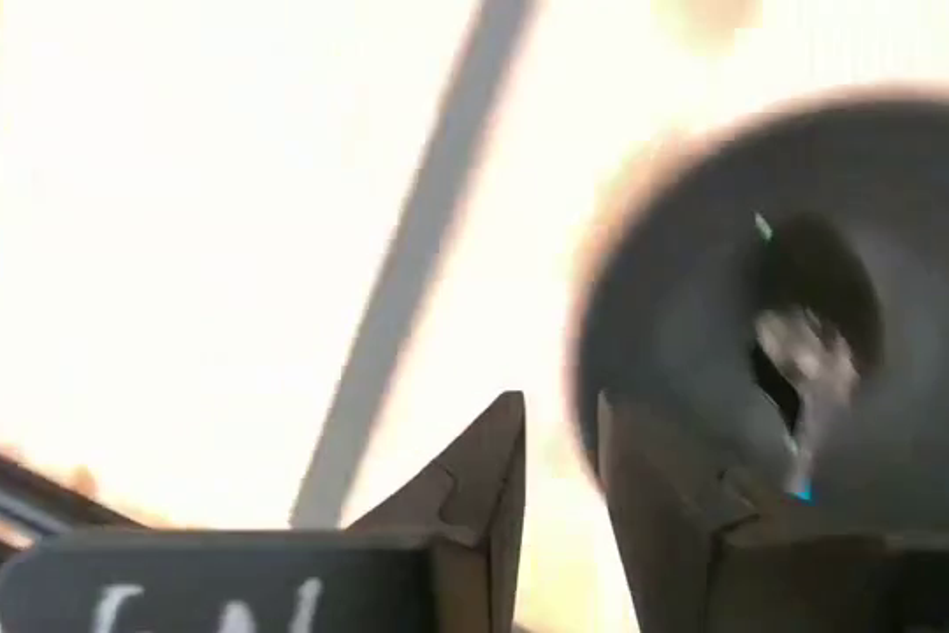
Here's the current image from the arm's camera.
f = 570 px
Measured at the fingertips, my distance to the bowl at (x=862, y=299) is 0.136 metres.
